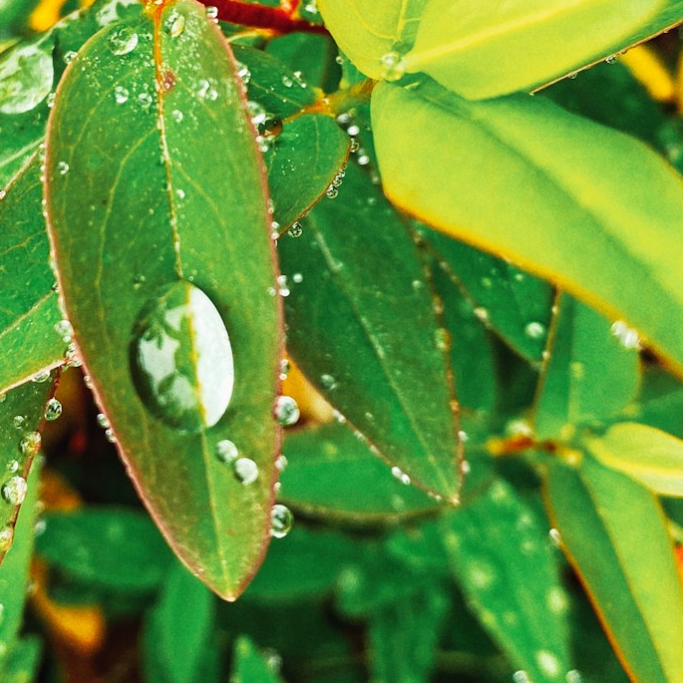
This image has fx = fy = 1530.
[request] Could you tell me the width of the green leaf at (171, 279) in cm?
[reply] 1.7 cm
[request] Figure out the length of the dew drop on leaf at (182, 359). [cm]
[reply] 1.2 cm
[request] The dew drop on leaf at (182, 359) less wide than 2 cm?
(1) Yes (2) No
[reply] 1
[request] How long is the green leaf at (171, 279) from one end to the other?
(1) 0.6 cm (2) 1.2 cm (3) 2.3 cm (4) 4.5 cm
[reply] 4
